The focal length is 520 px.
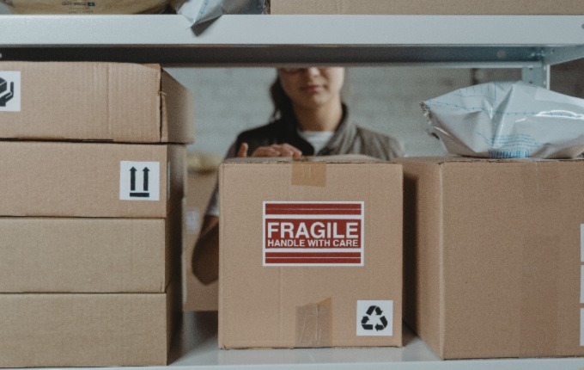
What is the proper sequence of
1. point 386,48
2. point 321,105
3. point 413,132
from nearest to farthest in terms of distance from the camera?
1. point 386,48
2. point 321,105
3. point 413,132

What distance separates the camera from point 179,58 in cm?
109

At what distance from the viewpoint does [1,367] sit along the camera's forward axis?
0.75 meters

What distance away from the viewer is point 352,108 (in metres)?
3.79

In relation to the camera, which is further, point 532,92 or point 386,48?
point 386,48

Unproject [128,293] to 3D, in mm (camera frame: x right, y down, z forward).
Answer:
(-237, 157, 752)

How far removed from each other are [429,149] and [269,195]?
10.7ft

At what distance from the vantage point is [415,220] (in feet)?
2.88

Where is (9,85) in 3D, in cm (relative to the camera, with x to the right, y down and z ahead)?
(-40, -14, 73)

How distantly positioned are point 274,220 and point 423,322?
311 mm

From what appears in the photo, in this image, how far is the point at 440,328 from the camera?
30.7 inches

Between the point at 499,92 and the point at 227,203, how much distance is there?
46 centimetres

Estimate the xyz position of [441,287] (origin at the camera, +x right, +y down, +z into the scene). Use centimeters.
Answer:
(22, 15, 77)

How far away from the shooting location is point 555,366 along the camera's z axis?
77cm

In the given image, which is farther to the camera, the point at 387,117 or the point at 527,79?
the point at 387,117

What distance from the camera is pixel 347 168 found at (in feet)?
2.56

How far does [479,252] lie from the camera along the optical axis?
0.77 meters

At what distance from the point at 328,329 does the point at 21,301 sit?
0.45 m

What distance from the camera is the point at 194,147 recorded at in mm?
3578

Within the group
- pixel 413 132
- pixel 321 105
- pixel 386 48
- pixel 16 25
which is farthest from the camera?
pixel 413 132

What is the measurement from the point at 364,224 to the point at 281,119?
1212 millimetres

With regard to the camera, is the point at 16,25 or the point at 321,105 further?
the point at 321,105

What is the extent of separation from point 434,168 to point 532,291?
0.77 feet
